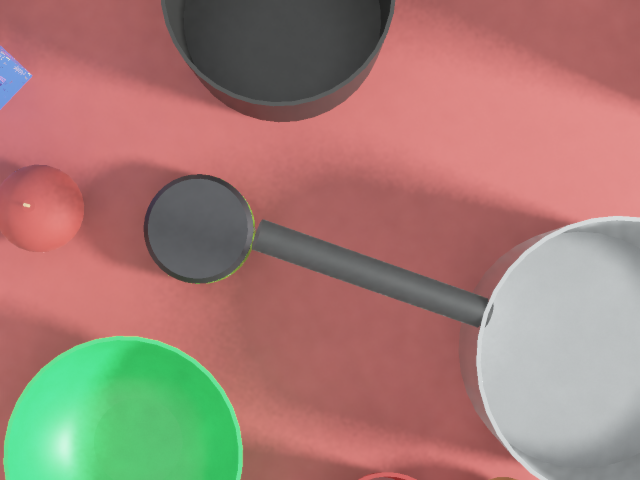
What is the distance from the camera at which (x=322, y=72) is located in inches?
33.71

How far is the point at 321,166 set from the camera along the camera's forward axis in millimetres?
858

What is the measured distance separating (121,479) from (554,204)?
409 millimetres

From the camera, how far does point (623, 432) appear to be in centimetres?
84.6

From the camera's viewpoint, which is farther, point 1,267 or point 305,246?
point 1,267

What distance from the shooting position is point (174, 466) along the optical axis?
2.770 ft

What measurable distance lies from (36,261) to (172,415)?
6.48 inches

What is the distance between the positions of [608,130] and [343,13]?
233 millimetres

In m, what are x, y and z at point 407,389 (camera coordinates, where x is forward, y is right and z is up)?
(0.851, 0.070, -0.119)

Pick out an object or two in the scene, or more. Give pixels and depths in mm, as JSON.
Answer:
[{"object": "can", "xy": [199, 229], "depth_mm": 820}]

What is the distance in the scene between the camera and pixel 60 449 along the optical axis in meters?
0.833

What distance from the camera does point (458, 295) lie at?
73.7 cm

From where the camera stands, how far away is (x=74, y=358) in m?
0.801

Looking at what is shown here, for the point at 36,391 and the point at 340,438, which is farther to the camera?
the point at 340,438

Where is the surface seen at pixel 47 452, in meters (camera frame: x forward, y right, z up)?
(0.824, -0.211, -0.164)

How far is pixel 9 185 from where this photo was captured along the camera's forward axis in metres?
0.801

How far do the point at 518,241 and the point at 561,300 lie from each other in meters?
0.058

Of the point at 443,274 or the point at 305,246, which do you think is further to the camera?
the point at 443,274
